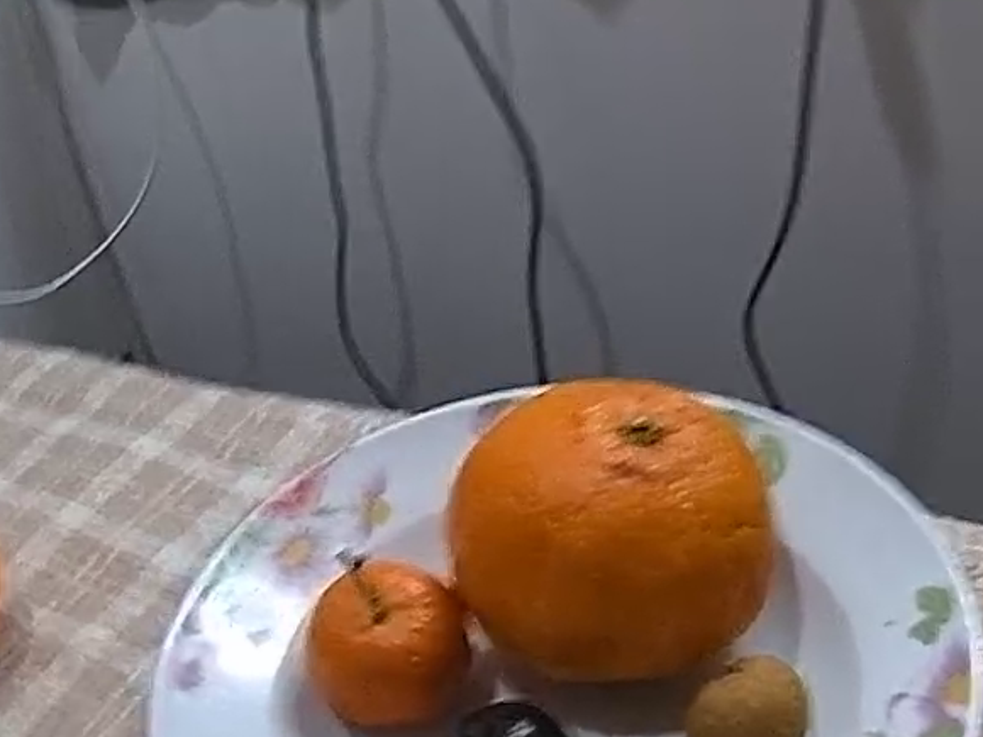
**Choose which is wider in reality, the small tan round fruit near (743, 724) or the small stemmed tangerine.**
The small stemmed tangerine

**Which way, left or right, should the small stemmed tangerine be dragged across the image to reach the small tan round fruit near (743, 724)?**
Right

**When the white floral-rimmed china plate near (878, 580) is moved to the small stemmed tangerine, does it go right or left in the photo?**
Left

